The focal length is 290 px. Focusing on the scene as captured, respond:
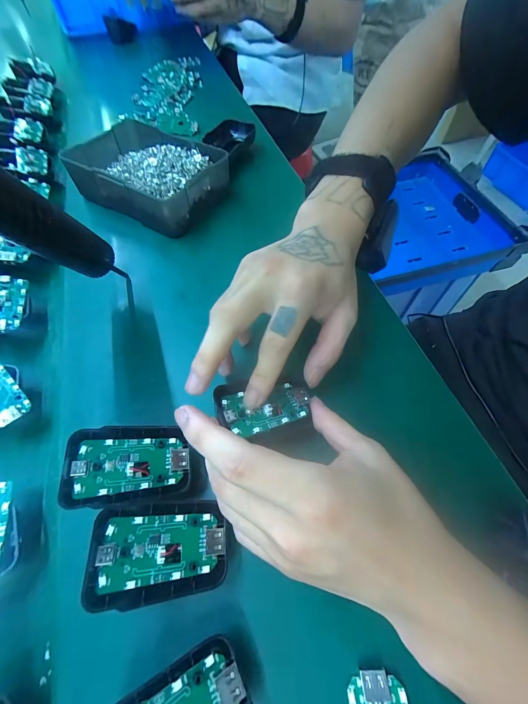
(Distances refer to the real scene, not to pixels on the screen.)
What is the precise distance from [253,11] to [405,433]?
0.763 m

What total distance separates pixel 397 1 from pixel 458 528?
1618mm

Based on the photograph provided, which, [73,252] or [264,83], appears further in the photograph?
[264,83]

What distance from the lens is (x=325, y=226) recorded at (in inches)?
8.48

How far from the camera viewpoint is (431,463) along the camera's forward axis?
20.3 cm

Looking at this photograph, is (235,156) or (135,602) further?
(235,156)

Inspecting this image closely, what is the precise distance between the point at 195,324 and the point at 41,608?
21.4cm

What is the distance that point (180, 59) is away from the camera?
1.831ft

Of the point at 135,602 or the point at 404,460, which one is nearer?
the point at 135,602

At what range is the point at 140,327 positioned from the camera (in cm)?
26.5

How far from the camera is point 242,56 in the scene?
0.714m

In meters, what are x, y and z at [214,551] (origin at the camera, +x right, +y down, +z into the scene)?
(-0.028, 0.114, 0.163)

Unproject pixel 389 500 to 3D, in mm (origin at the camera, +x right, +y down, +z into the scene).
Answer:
(62, 73, 141)

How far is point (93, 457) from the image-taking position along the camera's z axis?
17.3 centimetres

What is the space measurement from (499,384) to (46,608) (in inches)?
15.52

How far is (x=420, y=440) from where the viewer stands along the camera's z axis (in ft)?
0.708

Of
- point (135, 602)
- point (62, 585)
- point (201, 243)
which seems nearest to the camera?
point (135, 602)

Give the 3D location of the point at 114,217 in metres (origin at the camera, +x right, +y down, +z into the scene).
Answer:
(-0.179, -0.160, 0.342)

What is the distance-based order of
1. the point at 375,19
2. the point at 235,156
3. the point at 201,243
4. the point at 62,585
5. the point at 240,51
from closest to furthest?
the point at 62,585
the point at 201,243
the point at 235,156
the point at 240,51
the point at 375,19

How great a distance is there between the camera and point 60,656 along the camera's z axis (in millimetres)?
162

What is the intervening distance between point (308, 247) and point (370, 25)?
125.6 cm

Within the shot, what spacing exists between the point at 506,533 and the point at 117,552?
21.4 cm

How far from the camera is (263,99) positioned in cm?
75.7
